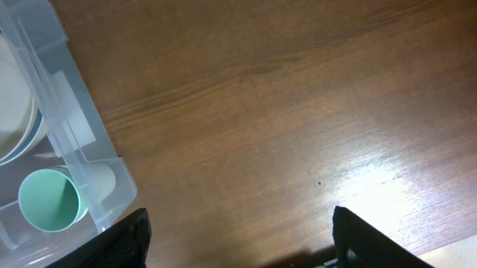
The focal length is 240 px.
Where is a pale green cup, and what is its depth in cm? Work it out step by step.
Location: (54, 208)
Opposite edges: (35, 171), (63, 229)
Apparent size = sqrt((63 - 35)^2 + (229 - 171)^2) = 64 px
Physical size ≈ 7.4 cm
Distance = focal length * physical size / apparent size = 240 * 7.4 / 64 = 27.8 cm
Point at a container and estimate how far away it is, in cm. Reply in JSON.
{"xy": [22, 16], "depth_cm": 37.9}
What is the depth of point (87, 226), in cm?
40.3
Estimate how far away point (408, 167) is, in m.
0.395
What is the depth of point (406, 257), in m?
0.059
